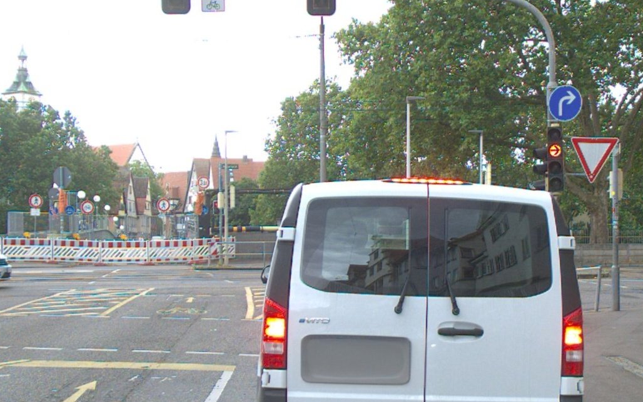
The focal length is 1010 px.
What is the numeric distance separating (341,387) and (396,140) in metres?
39.5

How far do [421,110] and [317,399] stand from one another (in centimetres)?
3751

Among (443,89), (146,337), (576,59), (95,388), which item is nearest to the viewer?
(95,388)

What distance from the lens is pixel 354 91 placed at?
43.7 meters

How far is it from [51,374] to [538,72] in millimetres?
39234

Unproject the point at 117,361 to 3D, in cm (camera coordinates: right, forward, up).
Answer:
(-263, 1312, -198)

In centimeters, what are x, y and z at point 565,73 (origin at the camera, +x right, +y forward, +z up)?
(1027, 4228, 511)

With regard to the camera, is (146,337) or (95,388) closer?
(95,388)

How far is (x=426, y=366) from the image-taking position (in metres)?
5.12

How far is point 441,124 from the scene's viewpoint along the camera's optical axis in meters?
41.9

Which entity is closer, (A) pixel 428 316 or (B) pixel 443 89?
(A) pixel 428 316

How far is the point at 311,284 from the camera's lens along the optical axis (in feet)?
16.8

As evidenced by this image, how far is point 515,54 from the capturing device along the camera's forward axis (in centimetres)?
4634

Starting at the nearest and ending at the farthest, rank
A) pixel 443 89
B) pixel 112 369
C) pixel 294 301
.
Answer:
1. pixel 294 301
2. pixel 112 369
3. pixel 443 89

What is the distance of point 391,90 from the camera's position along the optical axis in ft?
137

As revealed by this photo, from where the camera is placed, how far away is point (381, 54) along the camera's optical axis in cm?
4406

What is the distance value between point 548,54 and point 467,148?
5752 mm

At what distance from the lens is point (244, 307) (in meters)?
23.2

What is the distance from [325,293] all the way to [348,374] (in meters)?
0.41

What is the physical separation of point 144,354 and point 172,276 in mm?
24483

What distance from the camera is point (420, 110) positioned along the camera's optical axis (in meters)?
42.0

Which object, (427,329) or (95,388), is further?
(95,388)

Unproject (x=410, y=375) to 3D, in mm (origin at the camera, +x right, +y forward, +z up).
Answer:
(458, 5171, -860)
